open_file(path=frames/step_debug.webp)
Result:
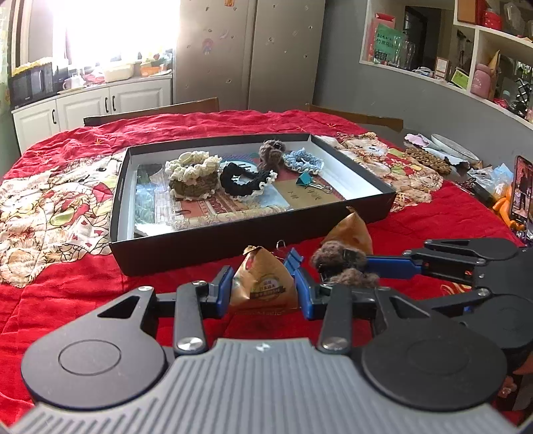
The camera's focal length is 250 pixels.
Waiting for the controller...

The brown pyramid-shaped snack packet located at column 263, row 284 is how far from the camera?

Around 12.9 cm.

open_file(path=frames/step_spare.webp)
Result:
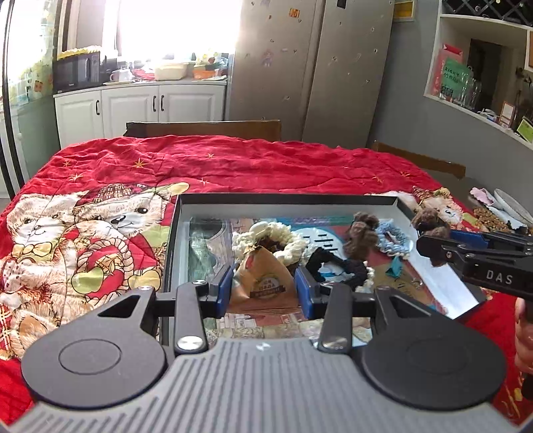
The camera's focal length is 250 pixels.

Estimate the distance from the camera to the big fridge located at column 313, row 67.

Roughly 119.0 cm from the viewpoint.

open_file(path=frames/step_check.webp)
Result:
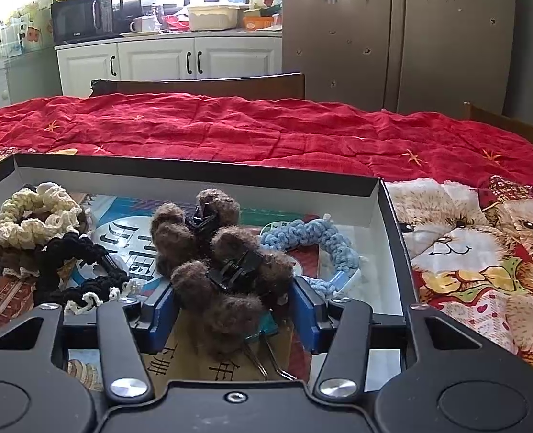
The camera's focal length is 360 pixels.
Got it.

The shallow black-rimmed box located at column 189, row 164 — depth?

I'd estimate 25.4 cm.

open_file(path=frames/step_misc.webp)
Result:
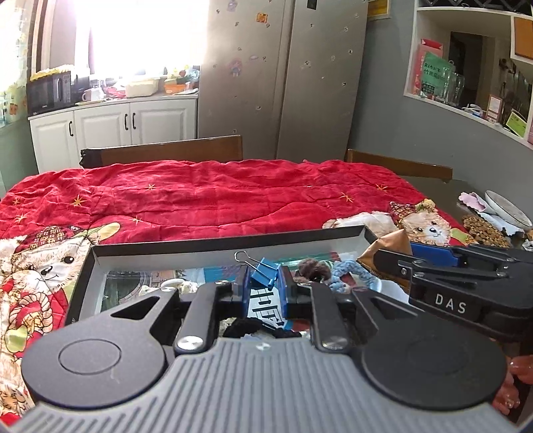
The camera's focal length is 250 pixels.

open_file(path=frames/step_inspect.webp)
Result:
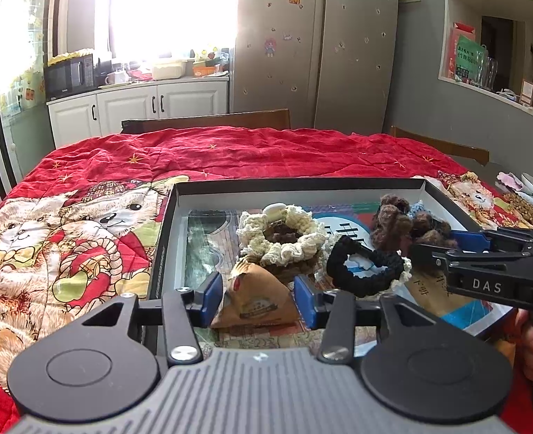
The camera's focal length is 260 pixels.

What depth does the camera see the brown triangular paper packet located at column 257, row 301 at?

Its depth is about 13.9 cm.

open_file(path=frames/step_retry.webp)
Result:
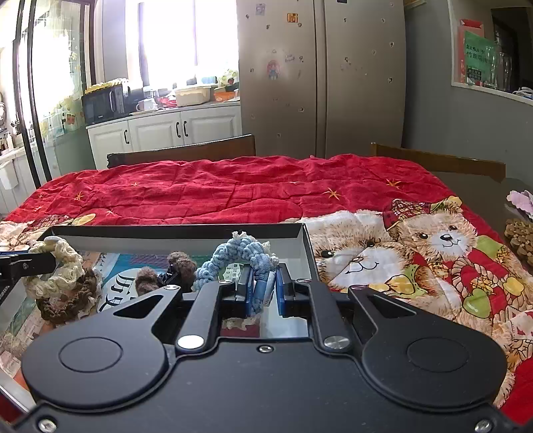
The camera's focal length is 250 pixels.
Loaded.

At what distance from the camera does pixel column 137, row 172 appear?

47.2 cm, roughly.

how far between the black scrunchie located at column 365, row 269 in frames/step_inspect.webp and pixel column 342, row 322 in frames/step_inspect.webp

roughly 13.8 cm

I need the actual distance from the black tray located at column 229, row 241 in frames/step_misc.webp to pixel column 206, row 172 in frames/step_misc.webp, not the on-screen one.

It comes to 24.0 cm.

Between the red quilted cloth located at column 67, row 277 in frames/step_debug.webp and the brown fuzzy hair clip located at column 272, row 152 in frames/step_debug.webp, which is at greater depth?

The brown fuzzy hair clip is the farther one.

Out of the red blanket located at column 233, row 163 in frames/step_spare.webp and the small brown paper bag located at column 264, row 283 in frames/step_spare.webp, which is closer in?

That's the small brown paper bag.

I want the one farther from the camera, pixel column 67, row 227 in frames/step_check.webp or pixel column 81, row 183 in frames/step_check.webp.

Pixel column 81, row 183 in frames/step_check.webp is more distant.

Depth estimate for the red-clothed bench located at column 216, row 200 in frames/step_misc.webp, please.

Maybe 37.9 cm.

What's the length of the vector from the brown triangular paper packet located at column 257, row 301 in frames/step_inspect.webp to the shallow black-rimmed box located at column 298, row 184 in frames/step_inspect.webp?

approx 16.3 cm

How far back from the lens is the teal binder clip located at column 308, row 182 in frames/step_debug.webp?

About 34.1 cm from the camera.

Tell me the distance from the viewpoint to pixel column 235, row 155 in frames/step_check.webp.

Depth: 35.2 cm.

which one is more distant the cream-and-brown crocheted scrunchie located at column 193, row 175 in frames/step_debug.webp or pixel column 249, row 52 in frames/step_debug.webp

My answer is pixel column 249, row 52 in frames/step_debug.webp.

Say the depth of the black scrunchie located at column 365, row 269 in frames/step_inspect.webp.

Somewhere near 20.2 cm.

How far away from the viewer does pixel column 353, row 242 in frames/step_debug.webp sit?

The depth is 23.6 cm.

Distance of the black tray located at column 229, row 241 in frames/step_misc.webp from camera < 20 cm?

No

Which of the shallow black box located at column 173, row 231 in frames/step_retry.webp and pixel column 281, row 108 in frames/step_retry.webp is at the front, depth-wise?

The shallow black box located at column 173, row 231 in frames/step_retry.webp, by the look of it.

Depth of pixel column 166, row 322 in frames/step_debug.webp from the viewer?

16.0 cm.

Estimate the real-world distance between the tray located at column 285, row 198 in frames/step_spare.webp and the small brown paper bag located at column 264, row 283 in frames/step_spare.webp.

The distance is about 18.8 cm.

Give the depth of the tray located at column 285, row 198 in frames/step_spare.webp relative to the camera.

That's 30.9 cm.

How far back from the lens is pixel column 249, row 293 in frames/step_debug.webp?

That's 12.8 cm.

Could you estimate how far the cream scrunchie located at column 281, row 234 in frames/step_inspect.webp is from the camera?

The depth is 20.5 cm.

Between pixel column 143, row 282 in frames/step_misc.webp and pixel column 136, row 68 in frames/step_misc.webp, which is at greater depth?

Pixel column 136, row 68 in frames/step_misc.webp, by depth.

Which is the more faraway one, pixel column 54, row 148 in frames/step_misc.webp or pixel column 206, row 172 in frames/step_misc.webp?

My answer is pixel column 54, row 148 in frames/step_misc.webp.

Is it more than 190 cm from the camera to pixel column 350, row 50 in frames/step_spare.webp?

No

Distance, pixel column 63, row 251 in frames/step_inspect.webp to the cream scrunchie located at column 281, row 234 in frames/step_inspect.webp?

It comes to 21.7 cm.

